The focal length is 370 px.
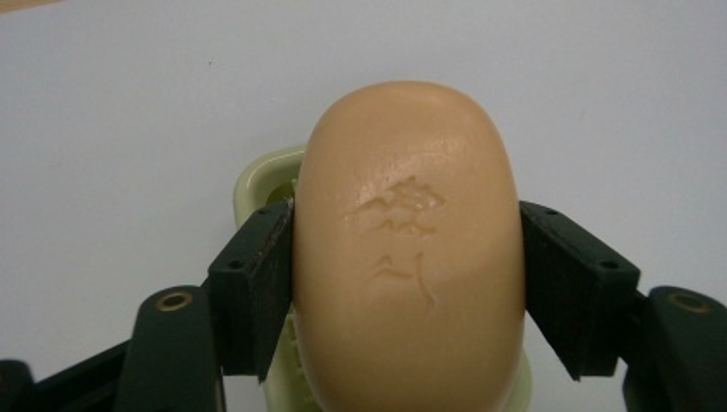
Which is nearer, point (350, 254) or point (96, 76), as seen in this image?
point (350, 254)

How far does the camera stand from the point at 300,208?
0.087 meters

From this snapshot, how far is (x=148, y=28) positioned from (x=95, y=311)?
17.3 cm

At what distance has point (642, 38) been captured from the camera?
217mm

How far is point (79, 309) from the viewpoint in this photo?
0.161m

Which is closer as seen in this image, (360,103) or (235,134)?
(360,103)

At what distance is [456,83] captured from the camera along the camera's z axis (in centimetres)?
20.7

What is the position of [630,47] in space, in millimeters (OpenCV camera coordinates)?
(155, -93, 215)

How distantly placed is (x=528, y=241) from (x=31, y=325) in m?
0.199

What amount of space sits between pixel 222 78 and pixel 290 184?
9.7cm

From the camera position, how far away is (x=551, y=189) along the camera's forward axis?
17.8cm

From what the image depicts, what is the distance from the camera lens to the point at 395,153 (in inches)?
3.23

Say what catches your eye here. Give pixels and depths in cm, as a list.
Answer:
- tan oval soap bar (407, 249): 7.7 cm
- pale green soap dish (261, 177): 15.0 cm

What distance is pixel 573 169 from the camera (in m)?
0.183

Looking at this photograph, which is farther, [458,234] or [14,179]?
[14,179]

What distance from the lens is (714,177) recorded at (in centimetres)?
17.9

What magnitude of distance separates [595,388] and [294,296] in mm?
129

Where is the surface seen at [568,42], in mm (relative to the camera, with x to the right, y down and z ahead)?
(120, -97, 217)
